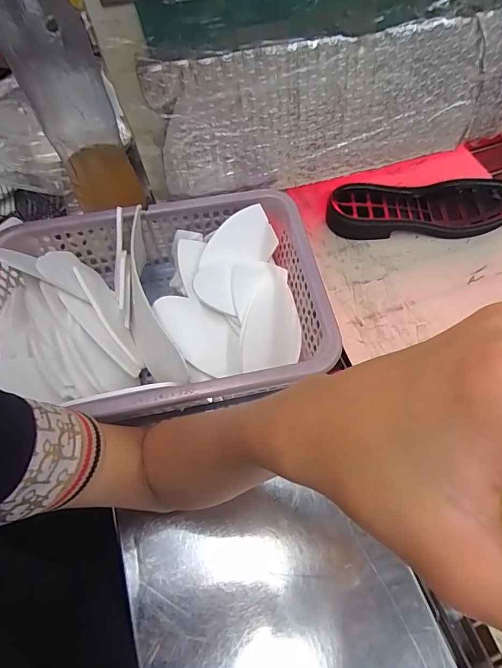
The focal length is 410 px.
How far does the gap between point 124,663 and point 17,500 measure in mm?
157

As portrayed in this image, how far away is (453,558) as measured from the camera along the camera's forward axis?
0.350 ft

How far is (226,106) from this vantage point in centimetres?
42.1

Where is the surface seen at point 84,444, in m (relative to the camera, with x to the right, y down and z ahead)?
(-0.109, 0.074, 0.285)

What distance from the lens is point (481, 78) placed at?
0.44m

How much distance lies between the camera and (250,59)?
1.303 feet

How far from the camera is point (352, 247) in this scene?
57.3cm

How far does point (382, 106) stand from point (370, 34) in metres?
0.07

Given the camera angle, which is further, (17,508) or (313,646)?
(313,646)

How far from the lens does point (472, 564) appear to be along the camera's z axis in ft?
0.34

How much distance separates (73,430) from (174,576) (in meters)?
0.17

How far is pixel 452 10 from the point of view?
1.299 ft

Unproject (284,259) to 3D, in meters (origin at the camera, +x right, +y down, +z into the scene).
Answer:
(0.042, -0.090, 0.501)

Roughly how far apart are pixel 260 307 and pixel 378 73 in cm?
26.9

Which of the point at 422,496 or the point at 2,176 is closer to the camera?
the point at 422,496

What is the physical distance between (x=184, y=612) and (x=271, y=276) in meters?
0.32

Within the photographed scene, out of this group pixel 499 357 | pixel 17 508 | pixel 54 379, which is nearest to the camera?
pixel 499 357

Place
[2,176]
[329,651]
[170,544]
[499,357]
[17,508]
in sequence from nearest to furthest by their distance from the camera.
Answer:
[499,357]
[17,508]
[329,651]
[170,544]
[2,176]

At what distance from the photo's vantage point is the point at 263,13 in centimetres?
37.2

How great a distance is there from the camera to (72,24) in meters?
0.40

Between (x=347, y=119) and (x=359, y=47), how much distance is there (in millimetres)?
66

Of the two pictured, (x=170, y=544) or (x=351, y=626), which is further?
(x=170, y=544)

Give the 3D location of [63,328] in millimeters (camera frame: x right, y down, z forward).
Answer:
(-177, -5, 417)
